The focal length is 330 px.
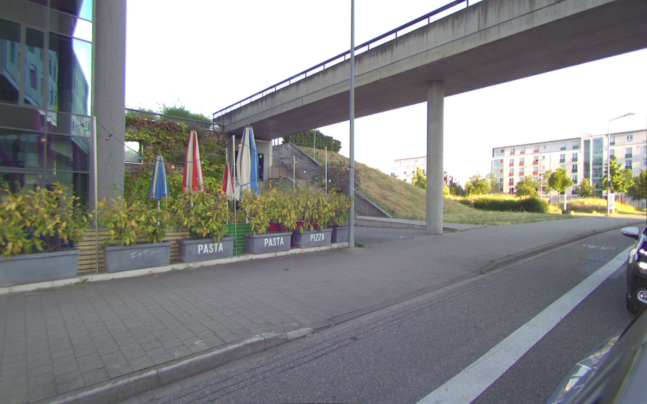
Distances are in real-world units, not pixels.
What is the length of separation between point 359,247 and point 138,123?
15.3 meters

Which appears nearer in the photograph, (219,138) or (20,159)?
(20,159)

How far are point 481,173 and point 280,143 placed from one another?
56.7m

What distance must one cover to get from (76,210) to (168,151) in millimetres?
14932

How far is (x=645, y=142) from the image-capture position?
254 ft

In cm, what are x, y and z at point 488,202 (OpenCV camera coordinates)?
(1852, 45, 3660)

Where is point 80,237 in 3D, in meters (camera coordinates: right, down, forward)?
(-3.83, 0.60, 5.36)

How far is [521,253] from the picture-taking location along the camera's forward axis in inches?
324

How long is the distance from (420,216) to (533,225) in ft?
19.8

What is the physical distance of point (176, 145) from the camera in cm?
1955

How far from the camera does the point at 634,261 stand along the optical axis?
432cm

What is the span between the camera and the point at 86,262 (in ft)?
18.6

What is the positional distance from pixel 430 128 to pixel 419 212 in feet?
37.2

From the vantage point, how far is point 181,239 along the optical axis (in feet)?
21.2

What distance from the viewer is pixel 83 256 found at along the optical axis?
18.5 ft

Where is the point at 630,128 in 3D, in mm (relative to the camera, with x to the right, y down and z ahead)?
(73909, -15931, 79496)

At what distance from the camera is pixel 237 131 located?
2156cm

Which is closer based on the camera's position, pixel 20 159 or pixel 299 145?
pixel 20 159

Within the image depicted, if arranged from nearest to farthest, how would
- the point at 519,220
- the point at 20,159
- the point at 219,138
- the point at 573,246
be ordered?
1. the point at 573,246
2. the point at 20,159
3. the point at 519,220
4. the point at 219,138

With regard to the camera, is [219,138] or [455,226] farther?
[219,138]

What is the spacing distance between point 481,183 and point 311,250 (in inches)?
2776

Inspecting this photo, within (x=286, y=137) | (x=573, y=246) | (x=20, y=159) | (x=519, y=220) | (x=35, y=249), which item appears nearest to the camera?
(x=35, y=249)

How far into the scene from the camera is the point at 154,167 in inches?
615
